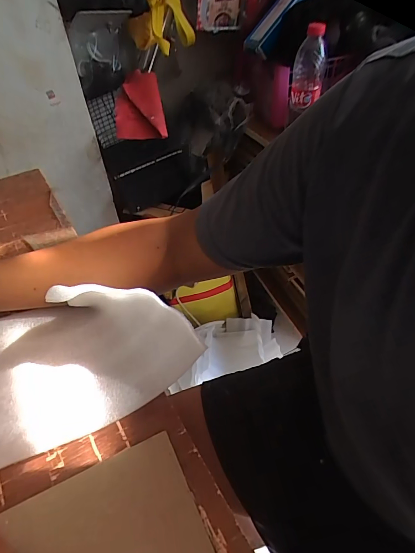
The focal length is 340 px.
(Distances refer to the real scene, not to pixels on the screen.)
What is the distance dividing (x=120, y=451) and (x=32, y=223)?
34.9 cm

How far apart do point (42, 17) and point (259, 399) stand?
72.7 centimetres

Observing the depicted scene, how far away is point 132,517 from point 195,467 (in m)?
0.066

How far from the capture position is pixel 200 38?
79.2 cm

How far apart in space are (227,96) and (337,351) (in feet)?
2.394

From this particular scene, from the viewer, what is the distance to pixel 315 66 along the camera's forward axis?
66.8 cm

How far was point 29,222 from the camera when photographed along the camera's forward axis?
0.504 meters

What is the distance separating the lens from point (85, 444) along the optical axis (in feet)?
1.083

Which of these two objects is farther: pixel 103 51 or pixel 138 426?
pixel 103 51

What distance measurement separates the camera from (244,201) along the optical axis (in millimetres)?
330

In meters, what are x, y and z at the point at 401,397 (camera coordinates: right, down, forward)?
(0.158, 0.098, 0.279)

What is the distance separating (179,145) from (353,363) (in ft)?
2.178

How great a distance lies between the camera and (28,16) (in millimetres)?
565

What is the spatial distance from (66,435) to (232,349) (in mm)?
932

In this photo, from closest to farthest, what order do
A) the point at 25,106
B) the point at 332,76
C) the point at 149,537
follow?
the point at 149,537 → the point at 25,106 → the point at 332,76

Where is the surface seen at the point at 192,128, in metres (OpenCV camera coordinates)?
(-0.038, -0.365, 0.849)

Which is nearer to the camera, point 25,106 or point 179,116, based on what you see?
point 25,106

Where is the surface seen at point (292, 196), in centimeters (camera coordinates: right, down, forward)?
(7.3, -6.9, 29.5)

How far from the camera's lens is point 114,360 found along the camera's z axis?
0.373 m

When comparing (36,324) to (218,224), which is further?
(36,324)

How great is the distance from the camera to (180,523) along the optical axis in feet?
0.965

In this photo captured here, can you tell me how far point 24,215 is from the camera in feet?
1.671

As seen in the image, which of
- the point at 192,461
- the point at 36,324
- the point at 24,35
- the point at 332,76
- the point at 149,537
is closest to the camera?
the point at 149,537
